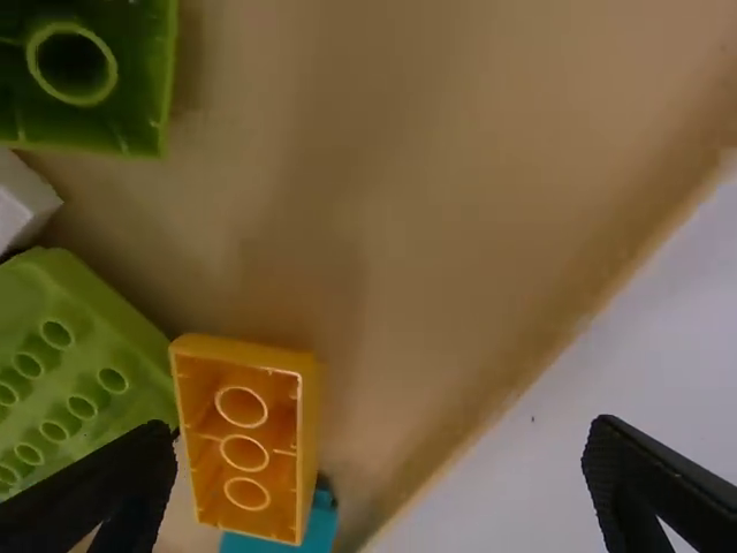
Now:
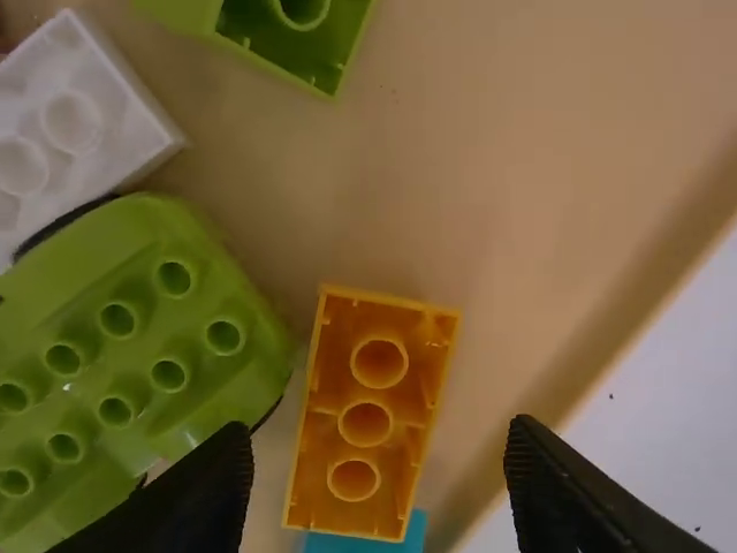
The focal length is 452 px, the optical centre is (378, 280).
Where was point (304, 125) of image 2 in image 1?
[166, 175]
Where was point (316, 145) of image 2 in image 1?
[181, 194]
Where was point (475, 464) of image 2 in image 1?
[390, 473]
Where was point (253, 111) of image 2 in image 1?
[118, 165]
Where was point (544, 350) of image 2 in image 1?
[443, 381]
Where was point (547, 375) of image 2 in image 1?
[450, 403]
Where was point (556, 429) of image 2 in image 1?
[465, 451]
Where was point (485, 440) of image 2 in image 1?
[396, 454]
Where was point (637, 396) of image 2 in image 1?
[554, 425]
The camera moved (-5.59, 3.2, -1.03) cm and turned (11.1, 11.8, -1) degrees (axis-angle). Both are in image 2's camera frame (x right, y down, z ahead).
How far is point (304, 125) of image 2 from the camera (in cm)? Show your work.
Match in image 1: (166, 175)
Lens distortion: small
Corrected for the turn = (166, 175) rotated by (-11.1, -11.8, 1) degrees = (48, 252)
Parallax in x = 48 - 304 = -256 px
Pixels from centre = 48 - 378 = -330 px
Depth = (focal length * move right - pixels from centre * move ahead) / parallax = (452 * (-5.59) - (-330) * (-1.03)) / (-256) = (-2526.68 - 339.9) / (-256) = -2866.58 / (-256) = 11.2 cm
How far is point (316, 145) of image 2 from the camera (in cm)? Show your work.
Match in image 1: (181, 194)
Lens distortion: small
Corrected for the turn = (181, 194) rotated by (-11.1, -11.8, 1) degrees = (64, 273)
Parallax in x = 64 - 316 = -252 px
Pixels from centre = 64 - 378 = -314 px
Depth = (focal length * move right - pixels from centre * move ahead) / parallax = (452 * (-5.59) - (-314) * (-1.03)) / (-252) = (-2526.68 - 323.42) / (-252) = -2850.1 / (-252) = 11.3 cm
